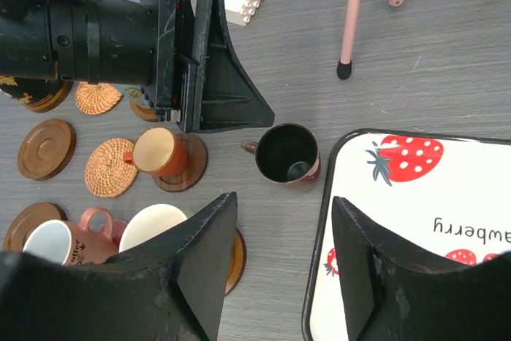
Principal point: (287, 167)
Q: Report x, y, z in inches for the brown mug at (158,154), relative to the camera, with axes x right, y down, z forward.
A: (-6.5, -0.6, 15.7)
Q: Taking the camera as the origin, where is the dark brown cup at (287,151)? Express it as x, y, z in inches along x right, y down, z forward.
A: (0.0, -0.7, 14.9)
